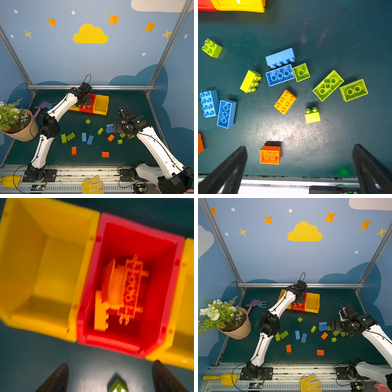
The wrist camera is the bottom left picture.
Laterally, the red container at pixel (123, 231) lies away from the gripper tips by 2.2 cm to the right.
Judging by the wrist camera, the tool tip reaches alignment with the red container at pixel (123, 231) by moving up.
